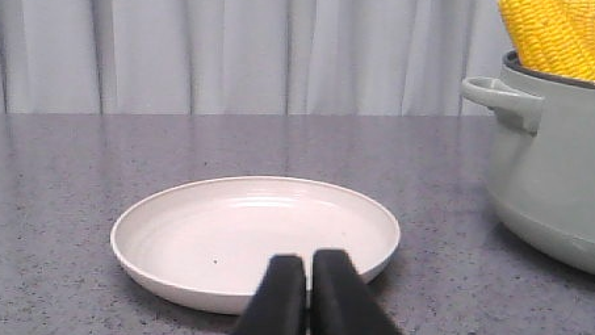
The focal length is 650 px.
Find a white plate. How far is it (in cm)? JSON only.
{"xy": [256, 239], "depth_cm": 47.2}
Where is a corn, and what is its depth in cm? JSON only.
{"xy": [557, 16], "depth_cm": 47.2}
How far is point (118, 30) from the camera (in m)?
0.840
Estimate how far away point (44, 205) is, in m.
0.552
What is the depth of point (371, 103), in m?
0.898
